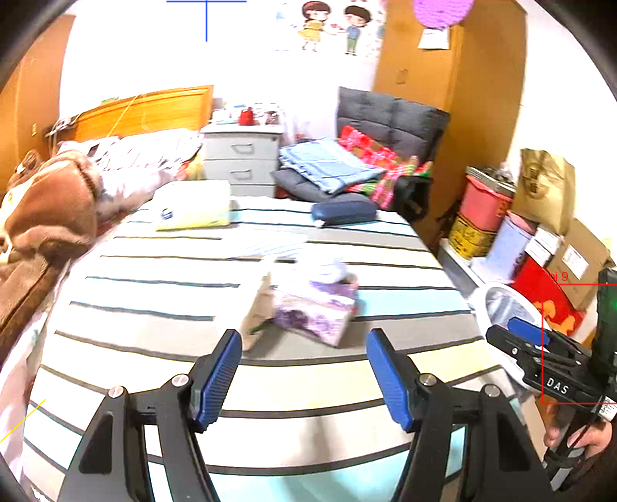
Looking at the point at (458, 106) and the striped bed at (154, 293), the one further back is the point at (458, 106).
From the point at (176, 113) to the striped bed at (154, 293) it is 1409 mm.
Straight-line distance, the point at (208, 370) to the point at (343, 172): 771 mm.
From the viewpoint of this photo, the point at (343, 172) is 740 mm away.
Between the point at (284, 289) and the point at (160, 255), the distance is 213 mm.
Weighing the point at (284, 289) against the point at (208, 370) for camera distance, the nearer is the point at (208, 370).
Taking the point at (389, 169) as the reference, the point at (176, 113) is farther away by 288 mm.
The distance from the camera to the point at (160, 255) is 296 mm.
